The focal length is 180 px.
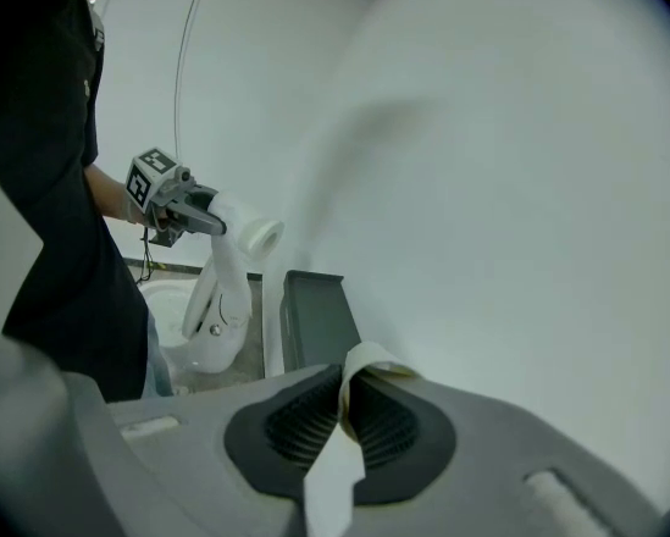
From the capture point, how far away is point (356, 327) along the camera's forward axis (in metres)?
0.267

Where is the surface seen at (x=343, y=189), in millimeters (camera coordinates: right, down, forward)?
(17, -165, 371)

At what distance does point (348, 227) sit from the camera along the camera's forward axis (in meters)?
0.332

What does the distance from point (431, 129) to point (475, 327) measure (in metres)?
0.227

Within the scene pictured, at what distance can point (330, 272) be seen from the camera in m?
0.371

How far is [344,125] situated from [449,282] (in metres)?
0.483

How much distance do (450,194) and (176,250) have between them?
174.9 centimetres

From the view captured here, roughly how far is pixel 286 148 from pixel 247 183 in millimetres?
305

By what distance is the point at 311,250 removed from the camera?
1.585 feet

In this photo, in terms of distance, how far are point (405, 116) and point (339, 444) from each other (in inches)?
21.18

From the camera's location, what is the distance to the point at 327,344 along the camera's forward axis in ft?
0.732

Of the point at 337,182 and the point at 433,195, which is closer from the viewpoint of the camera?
the point at 433,195

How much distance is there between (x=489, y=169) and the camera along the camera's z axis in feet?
0.399

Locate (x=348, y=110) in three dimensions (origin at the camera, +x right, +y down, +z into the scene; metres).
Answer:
(0.034, -0.431, 0.417)

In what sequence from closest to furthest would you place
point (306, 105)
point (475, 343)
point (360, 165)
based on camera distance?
point (475, 343) → point (360, 165) → point (306, 105)

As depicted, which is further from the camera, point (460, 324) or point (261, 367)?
point (261, 367)

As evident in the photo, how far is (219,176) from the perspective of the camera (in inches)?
36.82

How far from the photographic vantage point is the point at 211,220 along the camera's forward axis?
251 mm

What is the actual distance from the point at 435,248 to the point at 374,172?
0.593 feet

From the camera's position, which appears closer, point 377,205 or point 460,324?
point 460,324

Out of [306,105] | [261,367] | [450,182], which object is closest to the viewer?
[450,182]

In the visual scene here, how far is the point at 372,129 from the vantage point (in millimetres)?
300

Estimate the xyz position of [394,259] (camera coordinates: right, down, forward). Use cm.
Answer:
(7.3, -1.2, 22.0)
